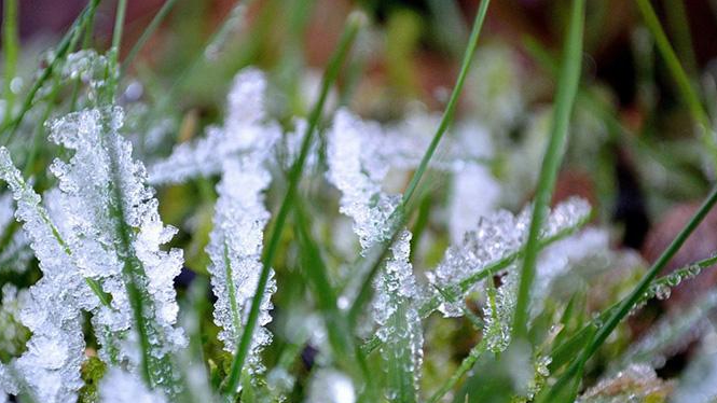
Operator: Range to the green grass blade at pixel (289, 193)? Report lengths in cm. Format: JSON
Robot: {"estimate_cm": 16.6}
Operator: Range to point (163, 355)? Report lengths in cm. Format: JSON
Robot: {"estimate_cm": 17.0}
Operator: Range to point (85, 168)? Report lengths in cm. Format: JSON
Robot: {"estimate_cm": 18.2}
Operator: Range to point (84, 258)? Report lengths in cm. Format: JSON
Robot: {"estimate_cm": 17.7}
